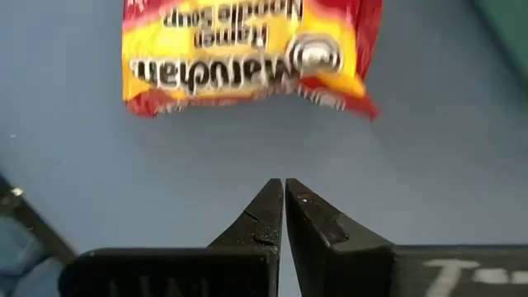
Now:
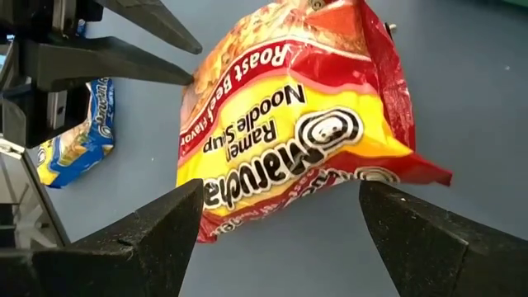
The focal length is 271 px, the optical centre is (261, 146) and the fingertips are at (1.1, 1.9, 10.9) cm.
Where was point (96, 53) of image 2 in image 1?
out of view
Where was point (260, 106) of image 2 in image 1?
[255, 4]
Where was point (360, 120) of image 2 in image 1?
[341, 55]
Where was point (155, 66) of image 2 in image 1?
out of view
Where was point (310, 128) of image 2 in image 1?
[301, 48]
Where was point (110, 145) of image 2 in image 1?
out of view
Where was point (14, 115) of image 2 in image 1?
out of view
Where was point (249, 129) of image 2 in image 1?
[234, 26]
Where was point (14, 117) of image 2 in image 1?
out of view
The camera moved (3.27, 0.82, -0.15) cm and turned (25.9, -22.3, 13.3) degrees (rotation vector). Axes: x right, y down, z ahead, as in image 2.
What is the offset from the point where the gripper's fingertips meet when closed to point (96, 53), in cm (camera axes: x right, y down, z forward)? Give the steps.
Match in image 1: out of view, so can't triangulate
Depth ~ 14.9 cm
Right of the camera ~ -9.2 cm
Down from the camera ~ -5.2 cm
Offset = (right, down, depth) - fingertips = (-9.2, -5.2, 14.9) - (1.1, 1.9, 10.9) = (-10.3, -7.1, 4.0) cm
If I closed now, would that point be between the fingertips? no
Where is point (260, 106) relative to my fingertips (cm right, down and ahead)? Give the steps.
Match in image 1: (255, 4)
Lens distortion: small
With the camera's turn undone = (255, 4) rotated by (-25.9, 22.3, -13.3) degrees = (343, 127)
Shift in x = 343 - 260 = 83 px
Pixels from centre = 343 - 261 = 82 px
Depth = (focal length * move right - pixels from centre * move ahead) / shift = (271 * 3.27 - 82 * (-0.15)) / 83 = (886.17 - (-12.3)) / 83 = 898.47 / 83 = 10.8 cm
Right of the camera = (x - centre x) * depth / focal length = (260 - 261) * 10.8 / 271 = 0.0 cm
Down from the camera = (y - centre y) * depth / focal length = (106 - 146) * 10.8 / 271 = -1.6 cm
Offset = (right, down, depth) - fingertips = (0.0, -1.6, 10.8) - (1.1, 1.9, 10.9) = (-1.1, -3.5, -0.1) cm
If I closed now, would that point be between the fingertips? no
